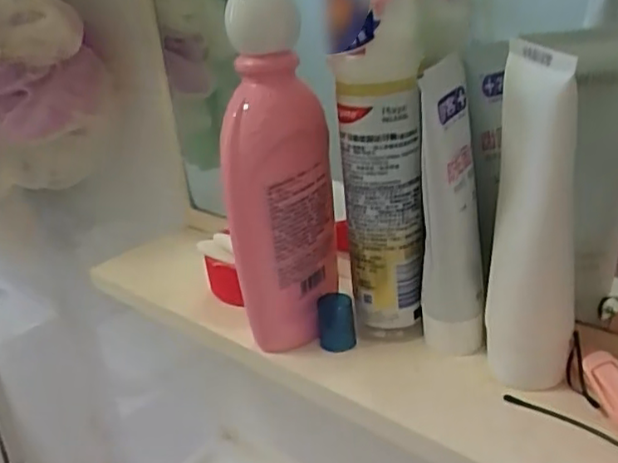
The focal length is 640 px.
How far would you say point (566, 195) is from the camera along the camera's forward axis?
26.2 cm

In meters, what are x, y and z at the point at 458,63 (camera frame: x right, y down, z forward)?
(0.067, -0.076, 0.290)

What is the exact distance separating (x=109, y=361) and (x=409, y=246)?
1.12m

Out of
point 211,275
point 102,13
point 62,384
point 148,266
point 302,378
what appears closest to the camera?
point 302,378

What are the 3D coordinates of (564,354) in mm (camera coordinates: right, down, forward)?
(116, 56, 292)

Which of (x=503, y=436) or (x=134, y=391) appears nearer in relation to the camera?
(x=503, y=436)

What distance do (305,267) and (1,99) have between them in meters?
0.28

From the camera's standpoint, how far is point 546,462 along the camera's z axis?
258mm

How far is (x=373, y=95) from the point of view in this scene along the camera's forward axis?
0.29 metres

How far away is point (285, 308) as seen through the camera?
33.3 cm

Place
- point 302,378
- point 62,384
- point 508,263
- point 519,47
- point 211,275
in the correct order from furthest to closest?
point 62,384
point 211,275
point 302,378
point 508,263
point 519,47

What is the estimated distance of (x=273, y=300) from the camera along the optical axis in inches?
12.92

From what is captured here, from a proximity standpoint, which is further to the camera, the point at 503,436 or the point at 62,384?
the point at 62,384

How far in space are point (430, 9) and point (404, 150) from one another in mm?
68

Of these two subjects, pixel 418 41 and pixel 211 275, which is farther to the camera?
pixel 211 275

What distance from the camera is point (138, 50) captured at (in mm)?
493

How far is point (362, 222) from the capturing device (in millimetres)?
322

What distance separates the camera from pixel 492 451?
26.4 centimetres

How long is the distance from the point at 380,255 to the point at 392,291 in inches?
0.85

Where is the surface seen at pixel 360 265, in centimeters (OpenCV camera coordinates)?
(2.7, 1.7, 33.3)

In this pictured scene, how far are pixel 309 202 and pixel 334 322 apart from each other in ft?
0.22

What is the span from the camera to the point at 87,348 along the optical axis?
1.27 m
